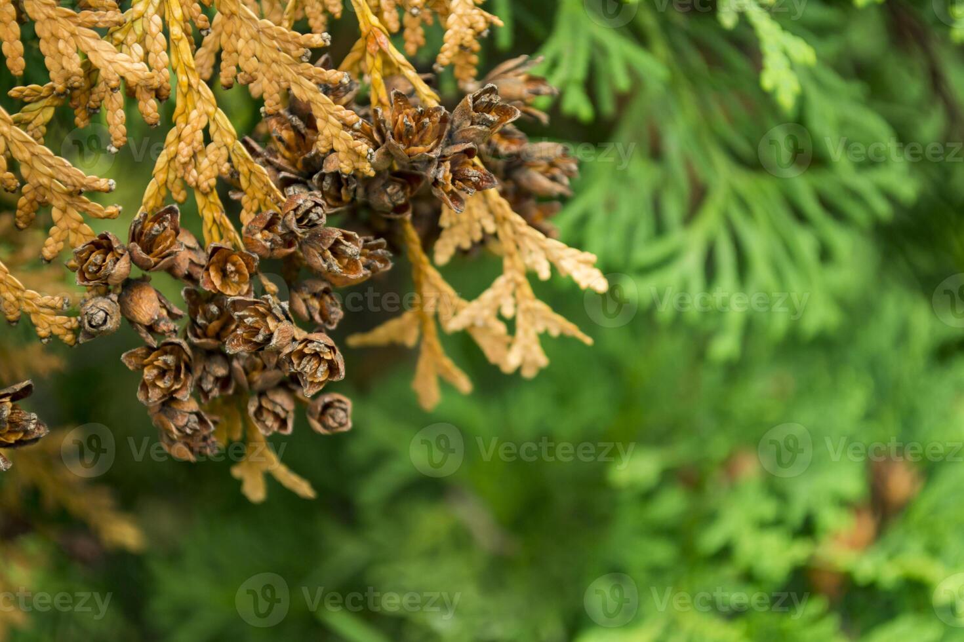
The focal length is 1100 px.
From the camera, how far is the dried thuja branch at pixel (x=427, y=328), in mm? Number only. 172
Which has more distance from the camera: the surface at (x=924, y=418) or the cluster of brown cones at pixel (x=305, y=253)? surface at (x=924, y=418)
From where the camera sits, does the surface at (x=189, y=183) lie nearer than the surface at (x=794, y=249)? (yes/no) yes
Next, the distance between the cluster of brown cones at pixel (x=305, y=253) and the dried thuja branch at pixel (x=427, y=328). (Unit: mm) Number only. 31
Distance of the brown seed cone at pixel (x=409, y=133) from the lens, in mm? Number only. 146
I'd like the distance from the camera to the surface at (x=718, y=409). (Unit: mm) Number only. 257
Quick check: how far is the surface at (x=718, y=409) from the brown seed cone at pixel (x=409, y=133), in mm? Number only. 136
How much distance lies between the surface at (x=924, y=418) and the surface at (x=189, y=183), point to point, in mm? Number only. 175
